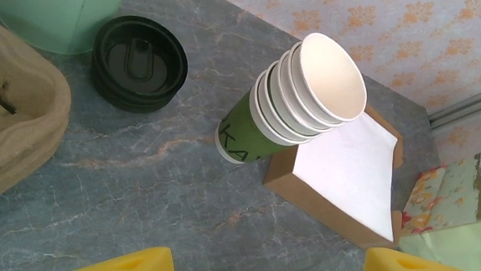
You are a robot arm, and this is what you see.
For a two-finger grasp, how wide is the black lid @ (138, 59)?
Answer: Roughly 8.9 cm
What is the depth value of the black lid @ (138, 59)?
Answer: Roughly 33.6 cm
